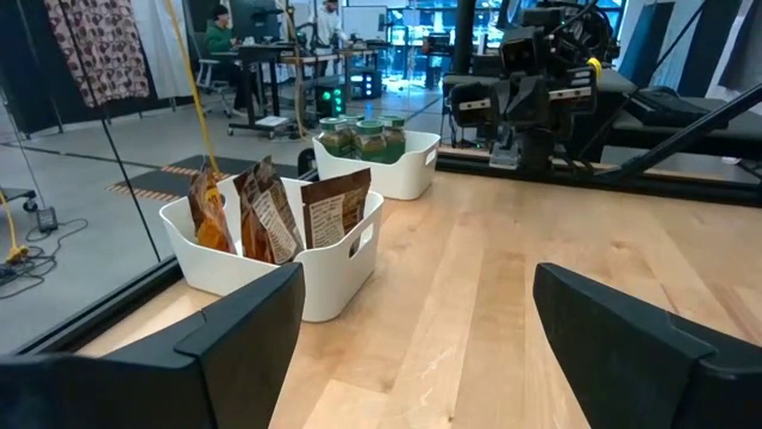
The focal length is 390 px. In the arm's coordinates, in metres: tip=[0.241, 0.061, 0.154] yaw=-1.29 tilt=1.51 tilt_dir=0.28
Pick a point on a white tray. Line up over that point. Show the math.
White tray: at (218, 272)
Going straight down, the gripper lands: below the image
Error right in the image ≈ -0.165 m
Error up in the image ≈ 0.217 m
Image right, in the arm's axes = (cos(yaw), sin(yaw)) = (cos(-1.29), sin(-1.29)) = (0.277, -0.961)
Image up, in the arm's axes = (-sin(yaw), cos(yaw)) = (0.961, 0.277)
Move = error right * image right + error up * image up = -0.165 * (0.277, -0.961) + 0.217 * (0.961, 0.277) = (0.163, 0.219) m
Target = tip + move = (0.241, 0.061) + (0.163, 0.219) = (0.404, 0.280) m
Length of the move = sqrt(0.163^2 + 0.219^2) = 0.273 m
Lined up to begin with (within 0.02 m)? 0.273 >= 0.02, so no
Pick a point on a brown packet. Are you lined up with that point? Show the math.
Brown packet: at (270, 242)
Going straight down, the gripper lands: below the image
Error right in the image ≈ -0.108 m
Error up in the image ≈ 0.203 m
Image right, in the arm's axes = (cos(yaw), sin(yaw)) = (cos(-1.29), sin(-1.29)) = (0.277, -0.961)
Image up, in the arm's axes = (-sin(yaw), cos(yaw)) = (0.961, 0.277)
Move = error right * image right + error up * image up = -0.108 * (0.277, -0.961) + 0.203 * (0.961, 0.277) = (0.165, 0.160) m
Target = tip + move = (0.241, 0.061) + (0.165, 0.160) = (0.406, 0.221) m
Length of the move = sqrt(0.165^2 + 0.160^2) = 0.230 m
Lined up (within 0.02 m)? 0.230 >= 0.02, so no
